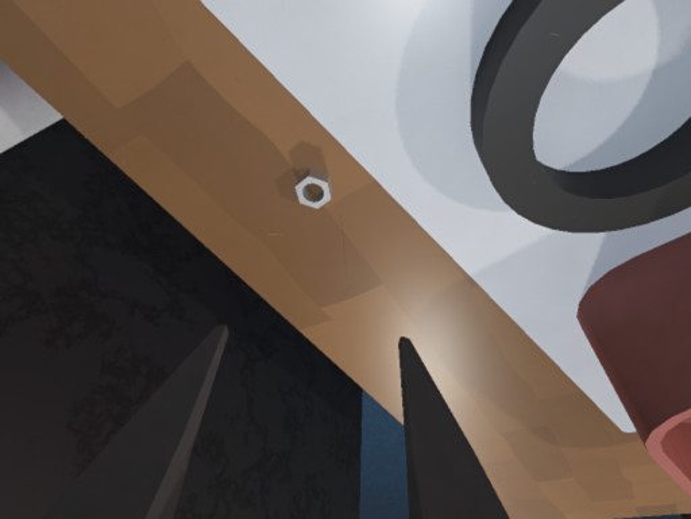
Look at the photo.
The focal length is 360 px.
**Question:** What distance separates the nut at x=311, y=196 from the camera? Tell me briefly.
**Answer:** The depth is 18.2 cm.

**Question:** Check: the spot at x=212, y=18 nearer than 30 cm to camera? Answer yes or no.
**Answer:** Yes.

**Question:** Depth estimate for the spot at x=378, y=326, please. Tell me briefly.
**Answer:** About 25.5 cm from the camera.

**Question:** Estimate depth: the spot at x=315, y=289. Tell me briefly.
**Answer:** About 23.4 cm.

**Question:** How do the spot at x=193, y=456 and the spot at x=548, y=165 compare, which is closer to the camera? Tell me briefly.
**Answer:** The spot at x=548, y=165, it seems.

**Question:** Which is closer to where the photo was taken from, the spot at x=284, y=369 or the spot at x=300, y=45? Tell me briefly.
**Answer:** The spot at x=300, y=45, it seems.

